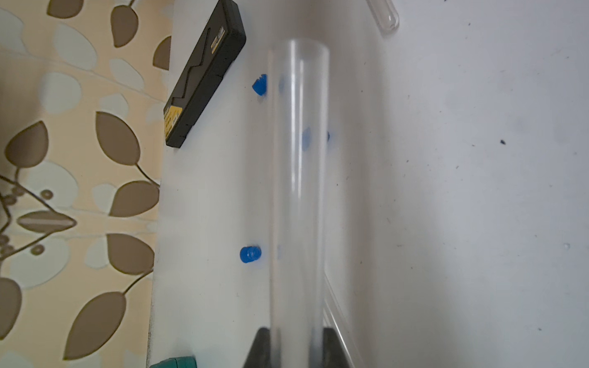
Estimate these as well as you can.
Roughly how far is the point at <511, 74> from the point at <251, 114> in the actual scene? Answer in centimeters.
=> Best guess: 26.5 centimeters.
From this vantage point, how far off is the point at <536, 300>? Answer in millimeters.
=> Somewhere near 133 millimeters.
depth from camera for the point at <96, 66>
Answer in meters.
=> Maybe 0.583 meters.
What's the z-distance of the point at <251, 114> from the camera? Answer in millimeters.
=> Roughly 351 millimeters.
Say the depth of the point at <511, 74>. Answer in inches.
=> Roughly 6.0 inches.
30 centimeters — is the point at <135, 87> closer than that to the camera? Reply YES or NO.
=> NO
